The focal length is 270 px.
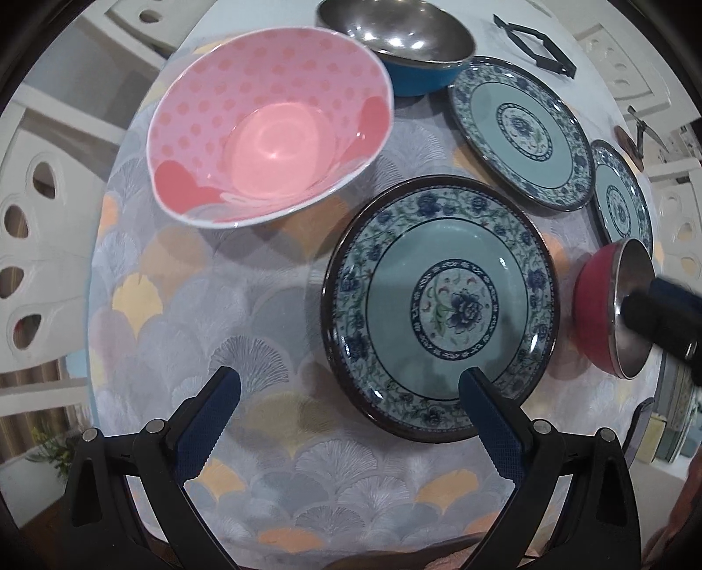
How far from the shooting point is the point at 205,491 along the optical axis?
189 millimetres

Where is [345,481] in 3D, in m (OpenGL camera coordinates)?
(-0.001, -0.164, -0.195)

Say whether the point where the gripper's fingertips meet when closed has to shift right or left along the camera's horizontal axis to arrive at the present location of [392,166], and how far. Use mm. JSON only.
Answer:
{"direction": "right", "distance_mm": 39}

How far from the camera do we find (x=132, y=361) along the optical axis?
0.193m

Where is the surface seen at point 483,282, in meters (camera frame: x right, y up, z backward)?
(0.110, 0.010, -0.198)

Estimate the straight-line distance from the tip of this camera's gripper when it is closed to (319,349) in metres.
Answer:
0.076

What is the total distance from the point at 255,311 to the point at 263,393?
0.216 feet

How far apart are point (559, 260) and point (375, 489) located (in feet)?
0.912

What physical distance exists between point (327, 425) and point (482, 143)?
0.277 meters

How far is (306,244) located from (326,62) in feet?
0.478

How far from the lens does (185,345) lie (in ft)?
0.666

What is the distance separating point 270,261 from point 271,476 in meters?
0.188

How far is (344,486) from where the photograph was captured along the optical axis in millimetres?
195

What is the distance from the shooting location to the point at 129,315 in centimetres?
19.8

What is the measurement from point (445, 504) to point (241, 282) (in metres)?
0.288

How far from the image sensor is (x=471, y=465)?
20.0 cm

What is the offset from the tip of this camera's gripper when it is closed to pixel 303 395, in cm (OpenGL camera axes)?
(-3.3, -4.4, -6.8)

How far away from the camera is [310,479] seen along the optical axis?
0.194 metres

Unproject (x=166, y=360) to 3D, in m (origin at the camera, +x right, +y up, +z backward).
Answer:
(-0.163, -0.059, -0.199)

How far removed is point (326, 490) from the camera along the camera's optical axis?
0.194m

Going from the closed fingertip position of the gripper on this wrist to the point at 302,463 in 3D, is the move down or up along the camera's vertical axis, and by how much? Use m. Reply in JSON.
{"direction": "down", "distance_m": 0.108}

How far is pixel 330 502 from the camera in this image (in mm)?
194
